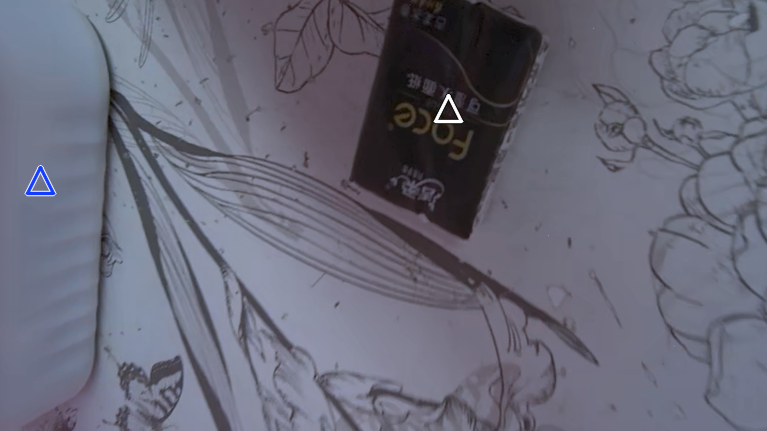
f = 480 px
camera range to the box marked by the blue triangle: 0.221 metres.
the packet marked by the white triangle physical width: 0.046 metres.
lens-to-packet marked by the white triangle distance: 0.144 metres.
